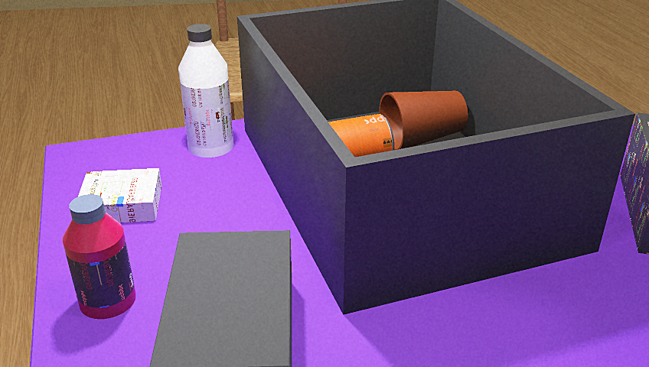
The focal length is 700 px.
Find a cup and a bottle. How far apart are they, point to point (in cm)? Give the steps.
Cup: at (423, 115), depth ~ 90.9 cm
Bottle: at (205, 95), depth ~ 89.2 cm
Offset across the image ~ 28.1 cm
Depth offset = 90.9 - 89.2 = 1.7 cm
Total distance = sqrt(offset across the image**2 + depth offset**2) = sqrt(28.1**2 + 1.7**2) = 28.2 cm
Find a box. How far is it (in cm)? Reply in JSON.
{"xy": [126, 193], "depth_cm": 81.9}
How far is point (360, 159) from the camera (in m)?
0.606
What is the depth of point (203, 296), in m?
0.608
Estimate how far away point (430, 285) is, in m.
0.708
